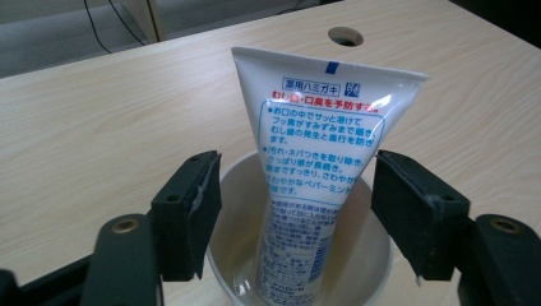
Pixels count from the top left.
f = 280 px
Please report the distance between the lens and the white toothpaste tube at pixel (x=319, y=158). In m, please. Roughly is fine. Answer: Looks like 0.08 m.
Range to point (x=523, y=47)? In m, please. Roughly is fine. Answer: Looks like 0.39 m.
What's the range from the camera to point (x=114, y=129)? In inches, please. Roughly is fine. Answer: Looks like 10 in.
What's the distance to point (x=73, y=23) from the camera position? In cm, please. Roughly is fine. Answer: It's about 138 cm away.
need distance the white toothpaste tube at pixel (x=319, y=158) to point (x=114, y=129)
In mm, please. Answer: roughly 231 mm
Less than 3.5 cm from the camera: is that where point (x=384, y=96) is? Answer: No
